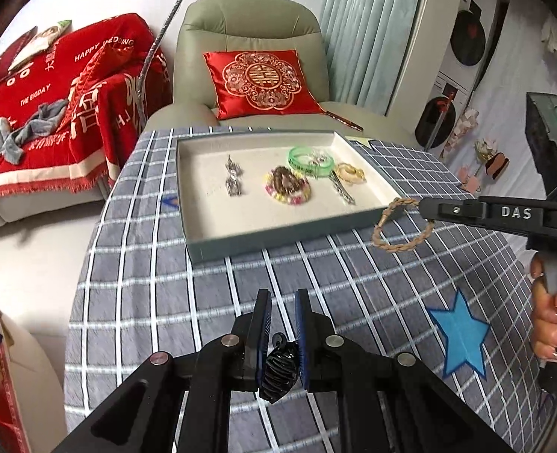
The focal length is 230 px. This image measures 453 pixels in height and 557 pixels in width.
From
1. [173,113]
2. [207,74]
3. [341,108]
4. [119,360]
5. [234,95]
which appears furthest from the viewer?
[341,108]

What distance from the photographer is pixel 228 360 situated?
0.213 ft

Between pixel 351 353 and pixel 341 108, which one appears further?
pixel 341 108

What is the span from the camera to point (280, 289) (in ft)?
0.697

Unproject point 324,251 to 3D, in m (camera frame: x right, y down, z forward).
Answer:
(0.051, 0.027, 0.252)

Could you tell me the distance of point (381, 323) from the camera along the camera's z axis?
0.198 meters

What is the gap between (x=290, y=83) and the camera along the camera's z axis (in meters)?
0.797

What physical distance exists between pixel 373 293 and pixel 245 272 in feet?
0.441

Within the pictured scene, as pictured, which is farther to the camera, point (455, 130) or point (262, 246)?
point (455, 130)

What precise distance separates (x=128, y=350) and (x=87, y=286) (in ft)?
0.279

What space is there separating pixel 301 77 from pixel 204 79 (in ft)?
1.374

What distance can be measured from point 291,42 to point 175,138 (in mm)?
932

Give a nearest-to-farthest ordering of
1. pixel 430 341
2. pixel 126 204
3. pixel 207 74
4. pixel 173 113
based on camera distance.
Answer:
pixel 430 341 → pixel 126 204 → pixel 173 113 → pixel 207 74

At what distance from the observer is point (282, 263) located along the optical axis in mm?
234

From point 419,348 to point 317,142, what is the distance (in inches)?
14.85

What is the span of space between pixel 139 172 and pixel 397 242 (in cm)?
38.4

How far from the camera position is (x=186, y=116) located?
59.2 centimetres

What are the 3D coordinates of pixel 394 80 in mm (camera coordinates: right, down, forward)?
(558, -719, 861)

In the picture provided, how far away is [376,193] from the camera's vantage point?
34.6cm

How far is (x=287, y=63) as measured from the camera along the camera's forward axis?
0.815 meters

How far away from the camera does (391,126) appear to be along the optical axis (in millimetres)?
818

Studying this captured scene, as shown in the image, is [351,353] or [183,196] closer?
[351,353]

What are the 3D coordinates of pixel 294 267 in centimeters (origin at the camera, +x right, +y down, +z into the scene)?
(1.6, 4.2, 23.2)
